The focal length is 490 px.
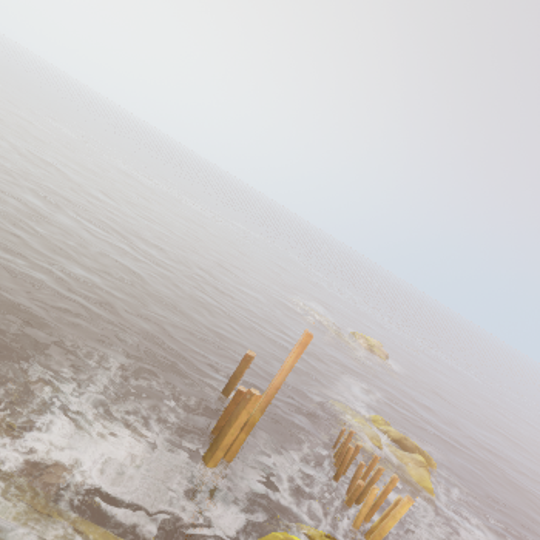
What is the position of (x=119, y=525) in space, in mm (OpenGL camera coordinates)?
(-3779, -6422, -13835)

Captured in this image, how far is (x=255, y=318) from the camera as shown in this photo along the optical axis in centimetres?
4176

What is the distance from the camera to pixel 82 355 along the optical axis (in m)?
20.8

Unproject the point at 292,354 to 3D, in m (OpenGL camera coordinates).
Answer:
(0.83, -2.79, -17.38)

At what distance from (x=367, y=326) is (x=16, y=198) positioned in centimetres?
5451

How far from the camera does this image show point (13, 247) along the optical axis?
2677 centimetres

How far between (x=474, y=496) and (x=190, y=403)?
20.8 meters

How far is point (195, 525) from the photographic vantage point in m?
15.6

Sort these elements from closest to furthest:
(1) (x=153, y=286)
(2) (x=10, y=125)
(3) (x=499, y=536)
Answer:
(3) (x=499, y=536) → (1) (x=153, y=286) → (2) (x=10, y=125)

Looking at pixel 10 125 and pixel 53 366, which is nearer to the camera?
pixel 53 366

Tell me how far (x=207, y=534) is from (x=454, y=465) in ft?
84.1

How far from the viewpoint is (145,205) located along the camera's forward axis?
62.4 m

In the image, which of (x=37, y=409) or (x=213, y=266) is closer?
(x=37, y=409)

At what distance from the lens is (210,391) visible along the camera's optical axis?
2443 centimetres

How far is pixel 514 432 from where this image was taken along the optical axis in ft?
206

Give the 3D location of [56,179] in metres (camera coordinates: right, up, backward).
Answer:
(-19.99, 8.75, -47.32)

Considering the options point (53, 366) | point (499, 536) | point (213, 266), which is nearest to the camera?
point (53, 366)

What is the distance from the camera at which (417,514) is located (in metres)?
24.3

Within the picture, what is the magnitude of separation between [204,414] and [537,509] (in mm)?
29273

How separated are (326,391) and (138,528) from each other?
71.0 ft

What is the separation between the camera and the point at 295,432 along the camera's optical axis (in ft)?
83.9

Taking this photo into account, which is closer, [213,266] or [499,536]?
[499,536]

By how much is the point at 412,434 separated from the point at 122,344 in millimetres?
23173
